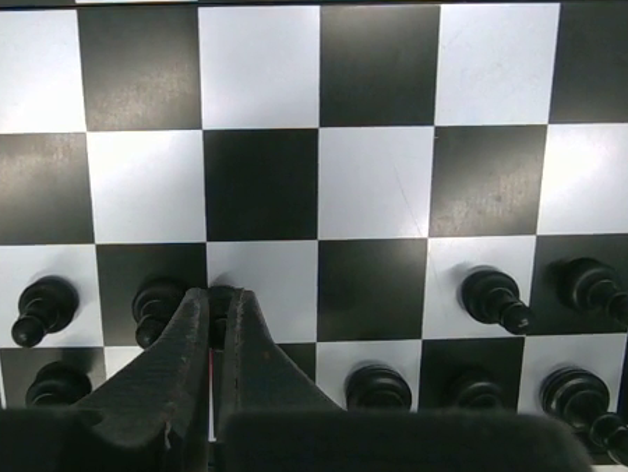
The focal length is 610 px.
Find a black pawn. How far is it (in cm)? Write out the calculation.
Position in the image: (48, 303)
Edge pixels: (28, 287), (54, 332)
Apparent size = sqrt((54 - 28)^2 + (332 - 287)^2) = 52 px
Real size ≈ 1.5 cm
Distance from the camera = focal length * real size / apparent size = 610 * 1.5 / 52 = 17.6 cm
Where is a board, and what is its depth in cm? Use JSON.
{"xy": [327, 94], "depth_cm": 16.2}
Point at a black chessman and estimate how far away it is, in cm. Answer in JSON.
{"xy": [574, 394], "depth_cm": 17.7}
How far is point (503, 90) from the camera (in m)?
0.16
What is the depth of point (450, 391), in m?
0.18
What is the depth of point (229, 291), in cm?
17.1
